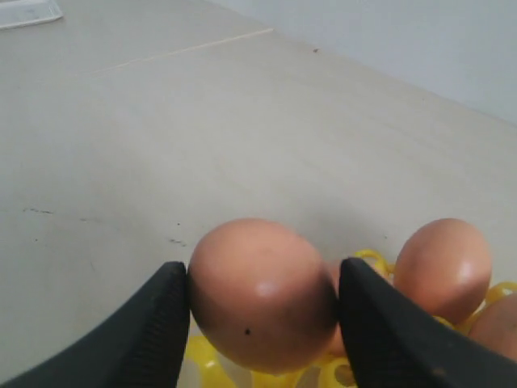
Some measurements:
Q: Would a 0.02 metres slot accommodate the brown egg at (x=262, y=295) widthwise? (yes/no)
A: no
